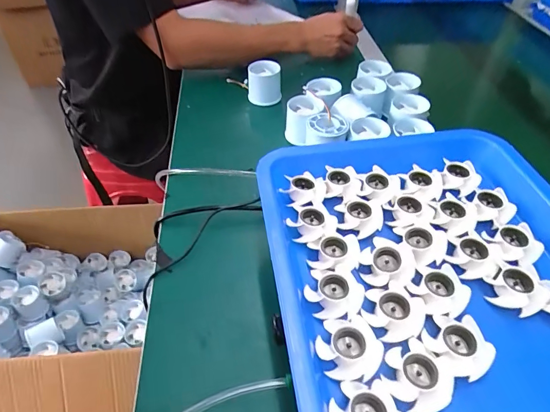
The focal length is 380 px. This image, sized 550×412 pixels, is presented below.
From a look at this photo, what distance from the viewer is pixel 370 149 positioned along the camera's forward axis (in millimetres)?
393

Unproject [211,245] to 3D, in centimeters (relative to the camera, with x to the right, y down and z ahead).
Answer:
(-7.2, 4.5, 42.4)

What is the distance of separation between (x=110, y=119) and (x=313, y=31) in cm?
47.1

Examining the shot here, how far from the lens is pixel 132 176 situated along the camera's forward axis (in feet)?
3.100

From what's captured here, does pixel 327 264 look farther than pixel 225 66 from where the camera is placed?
No

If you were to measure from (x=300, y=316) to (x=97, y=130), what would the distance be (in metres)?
0.743

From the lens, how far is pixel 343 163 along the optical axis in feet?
1.286

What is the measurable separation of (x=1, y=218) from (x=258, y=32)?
730 mm

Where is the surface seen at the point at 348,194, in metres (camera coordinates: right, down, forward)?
(0.072, -0.011, 0.372)

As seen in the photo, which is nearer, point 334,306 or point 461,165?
point 334,306

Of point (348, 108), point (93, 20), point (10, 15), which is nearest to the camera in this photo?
point (348, 108)

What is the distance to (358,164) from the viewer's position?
1.298ft

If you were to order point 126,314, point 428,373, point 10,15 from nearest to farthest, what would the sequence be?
point 428,373
point 126,314
point 10,15

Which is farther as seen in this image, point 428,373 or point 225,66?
point 225,66

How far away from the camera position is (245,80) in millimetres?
655

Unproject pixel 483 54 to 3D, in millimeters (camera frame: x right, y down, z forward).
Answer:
(578, -421, 1052)

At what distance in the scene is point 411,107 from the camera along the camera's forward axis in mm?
539

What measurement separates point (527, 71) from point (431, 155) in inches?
29.80

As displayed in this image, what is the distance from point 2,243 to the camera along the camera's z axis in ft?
2.725

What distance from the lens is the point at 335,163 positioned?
392 mm

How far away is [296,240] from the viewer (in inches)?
13.21

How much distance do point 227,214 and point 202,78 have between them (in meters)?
0.325

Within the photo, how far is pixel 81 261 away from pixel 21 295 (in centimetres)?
21.6
